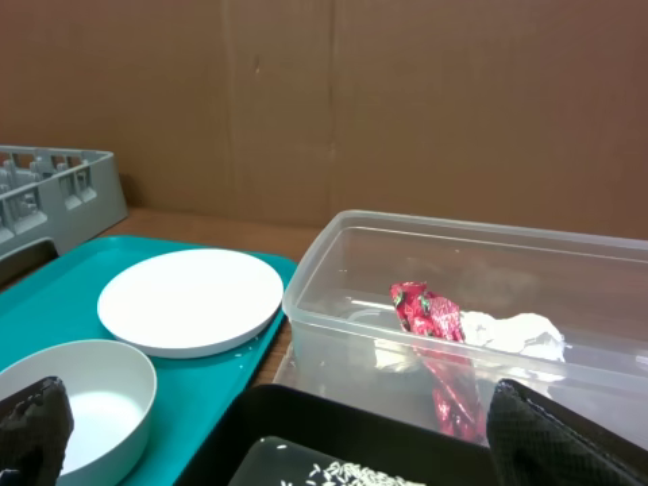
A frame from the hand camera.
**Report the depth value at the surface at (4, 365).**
0.358 meters

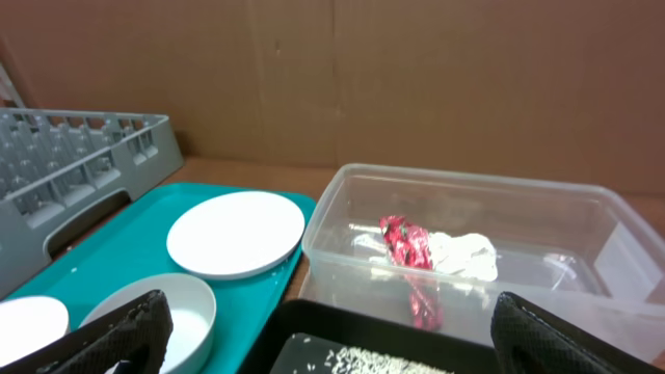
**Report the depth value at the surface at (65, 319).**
0.308 meters

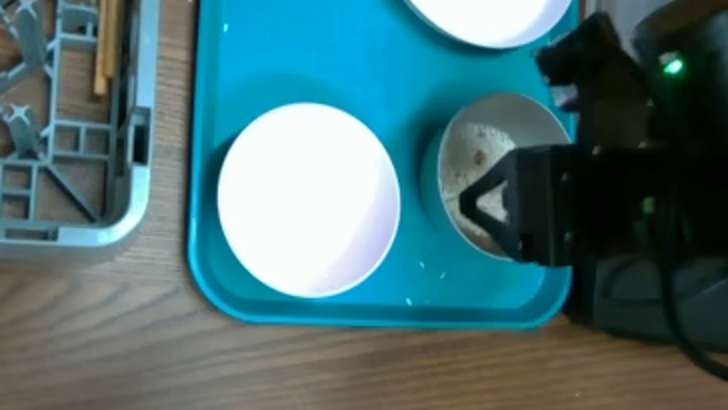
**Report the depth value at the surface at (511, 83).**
0.534 meters

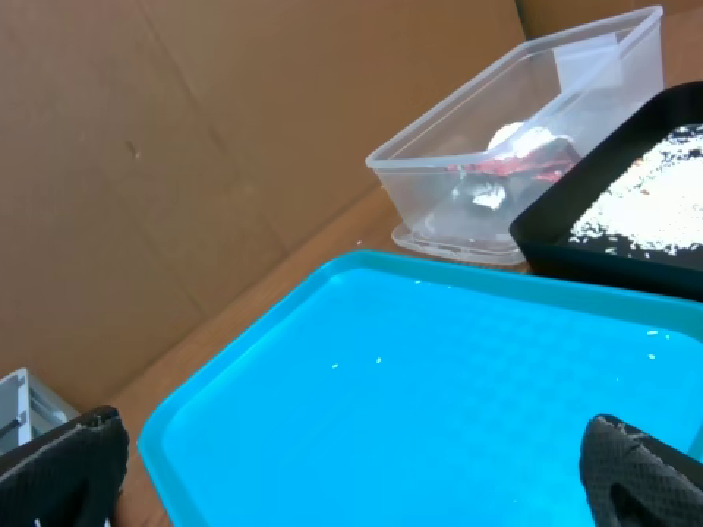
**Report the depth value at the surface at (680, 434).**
0.237 meters

